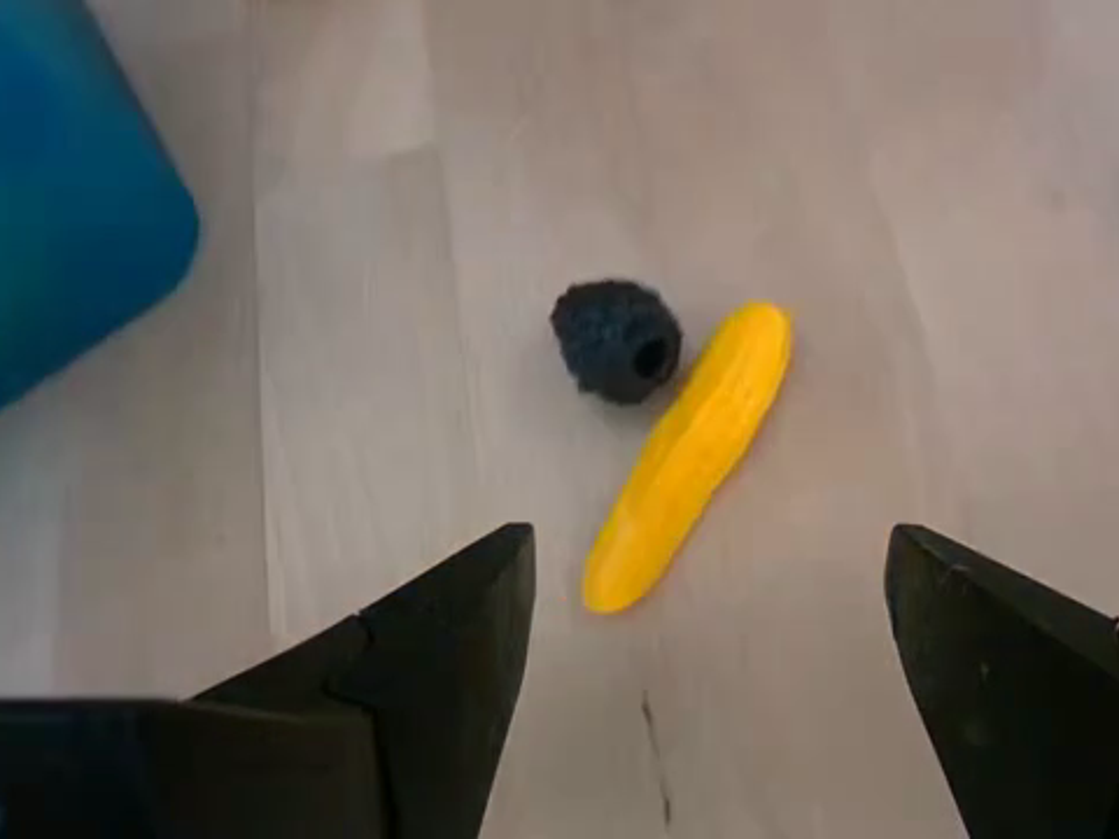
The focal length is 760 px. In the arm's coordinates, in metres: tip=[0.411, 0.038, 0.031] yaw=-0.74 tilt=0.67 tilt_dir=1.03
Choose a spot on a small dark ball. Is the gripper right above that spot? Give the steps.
Small dark ball: at (618, 329)
Going straight down, the gripper lands at: (730, 582)
Error right in the picture ~ -0.017 m
Error up in the picture ~ 0.043 m
Picture right, in the arm's axes = (cos(yaw), sin(yaw)) = (cos(-0.74), sin(-0.74)) = (0.738, -0.674)
Picture up, in the arm's axes = (-sin(yaw), cos(yaw)) = (0.674, 0.738)
Move = error right * picture right + error up * picture up = -0.017 * (0.738, -0.674) + 0.043 * (0.674, 0.738) = (0.016, 0.043) m
Goal = tip + move = (0.411, 0.038) + (0.016, 0.043) = (0.427, 0.081) m
Distance to move = sqrt(0.016**2 + 0.043**2) = 0.046 m
Lined up (within 0.02 m)? 0.046 >= 0.02, so no
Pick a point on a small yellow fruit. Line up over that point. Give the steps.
Small yellow fruit: at (705, 429)
Going straight down, the gripper lands at: (730, 582)
Error right in the picture ~ -0.002 m
Error up in the picture ~ 0.025 m
Picture right, in the arm's axes = (cos(yaw), sin(yaw)) = (cos(-0.74), sin(-0.74)) = (0.738, -0.674)
Picture up, in the arm's axes = (-sin(yaw), cos(yaw)) = (0.674, 0.738)
Move = error right * picture right + error up * picture up = -0.002 * (0.738, -0.674) + 0.025 * (0.674, 0.738) = (0.015, 0.020) m
Goal = tip + move = (0.411, 0.038) + (0.015, 0.020) = (0.426, 0.058) m
Distance to move = sqrt(0.015**2 + 0.020**2) = 0.025 m
Lined up before moving (within 0.02 m)? 0.025 >= 0.02, so no
